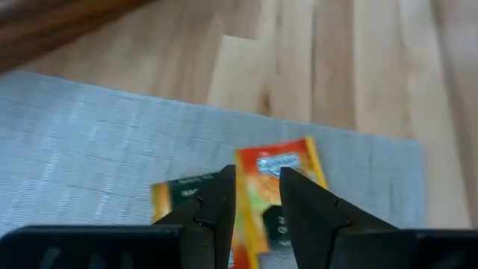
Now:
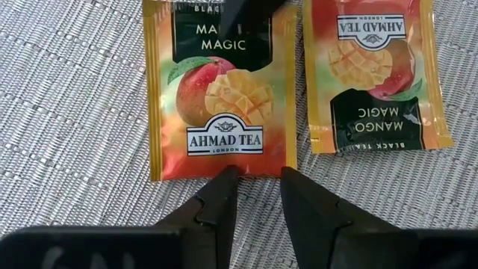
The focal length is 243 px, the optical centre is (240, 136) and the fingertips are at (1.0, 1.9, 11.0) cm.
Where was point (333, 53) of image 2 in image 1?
[257, 182]
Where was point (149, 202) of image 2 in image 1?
out of view
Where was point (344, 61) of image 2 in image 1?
[264, 187]
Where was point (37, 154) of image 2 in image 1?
out of view
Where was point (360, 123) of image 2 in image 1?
[281, 226]
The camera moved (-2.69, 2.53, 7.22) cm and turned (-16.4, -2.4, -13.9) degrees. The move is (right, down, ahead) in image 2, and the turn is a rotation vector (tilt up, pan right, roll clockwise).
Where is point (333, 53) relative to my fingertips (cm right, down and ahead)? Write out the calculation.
Same point in image 1: (257, 182)
Lens distortion: small
With the camera's turn undone = (257, 182) rotated by (16.4, 2.4, 13.9) degrees = (264, 116)
Shift in x = 264 − 333 = -69 px
Pixels from centre = 264 − 240 = 24 px
Depth = (focal length × move right − pixels from centre × move ahead) ÷ shift = (243 × (-2.69) − 24 × 7.22) ÷ (-69) = (-653.67 − 173.28) ÷ (-69) = -826.95 ÷ (-69) = 12.0 cm
Right of the camera = (x − centre x) × depth ÷ focal length = (333 − 240) × 12.0 ÷ 243 = 4.6 cm
Down from the camera = (y − centre y) × depth ÷ focal length = (53 − 136) × 12.0 ÷ 243 = -4.1 cm
Offset = (right, down, depth) − fingertips = (4.6, -4.1, 12.0) − (1.0, 1.9, 11.0) = (3.6, -6.0, 1.0) cm
Between the fingers? no
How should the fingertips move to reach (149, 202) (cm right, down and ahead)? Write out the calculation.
Same point in image 1: out of view, so can't triangulate
Depth by eye ≈ 10.6 cm
Right of the camera = (x − centre x) × depth ÷ focal length = (149 − 240) × 10.6 ÷ 243 = -4.0 cm
Down from the camera = (y − centre y) × depth ÷ focal length = (202 − 136) × 10.6 ÷ 243 = 2.9 cm
Offset = (right, down, depth) − fingertips = (-4.0, 2.9, 10.6) − (1.0, 1.9, 11.0) = (-5.0, 1.0, -0.4) cm
Between the fingers? no
